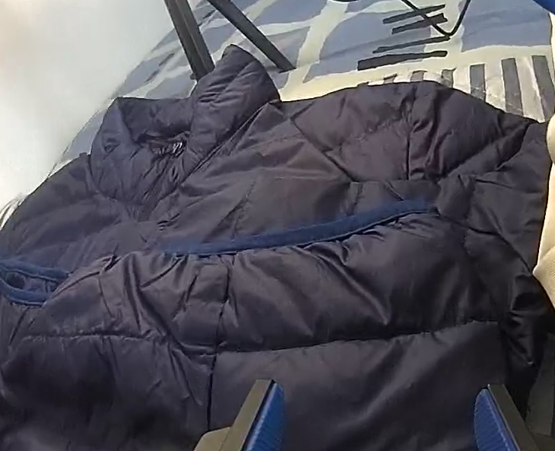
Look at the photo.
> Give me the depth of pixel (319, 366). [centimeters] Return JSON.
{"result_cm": 17}
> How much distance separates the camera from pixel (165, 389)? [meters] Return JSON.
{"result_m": 0.20}
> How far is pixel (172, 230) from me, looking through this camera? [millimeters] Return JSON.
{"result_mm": 280}
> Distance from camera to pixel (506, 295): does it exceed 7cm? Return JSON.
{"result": true}
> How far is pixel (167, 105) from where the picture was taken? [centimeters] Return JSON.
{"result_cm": 44}
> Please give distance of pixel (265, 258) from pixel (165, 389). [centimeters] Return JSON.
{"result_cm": 7}
